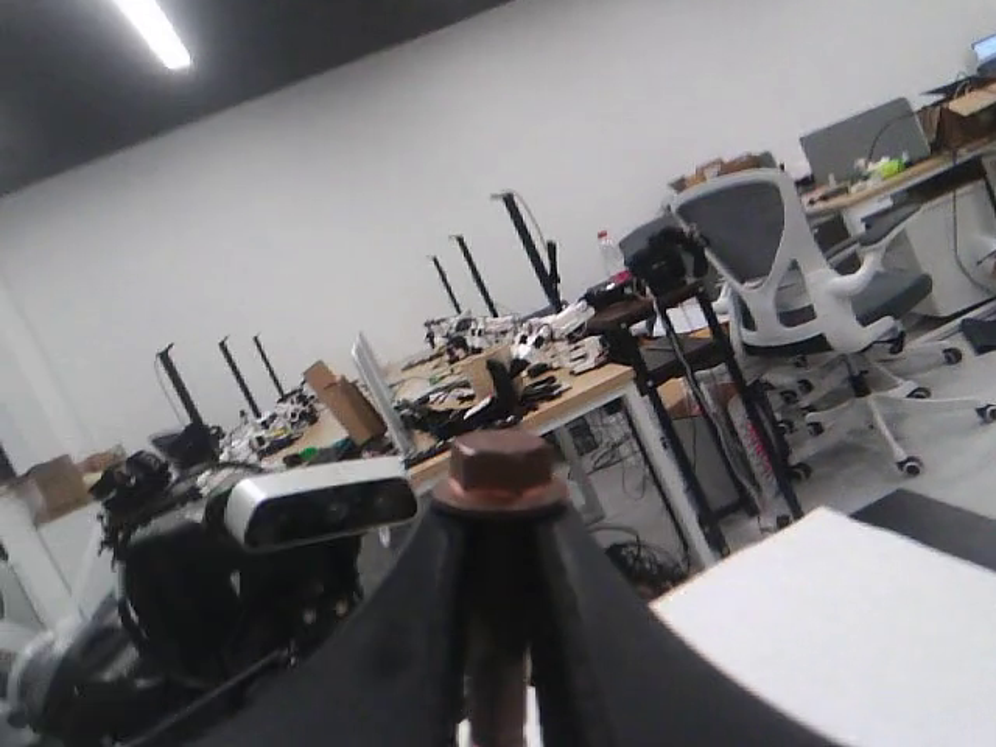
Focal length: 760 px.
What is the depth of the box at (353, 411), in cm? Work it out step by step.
Physical size: about 28.6 cm
Edges: (314, 363), (375, 438)
Size in the image = sqrt((375 - 314)^2 + (438 - 363)^2) = 97 px
Depth = focal length * physical size / size in the image = 760 * 28.6 / 97 = 224.1 cm
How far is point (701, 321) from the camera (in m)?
2.37
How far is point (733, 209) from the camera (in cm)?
231.6
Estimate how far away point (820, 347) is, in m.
2.33
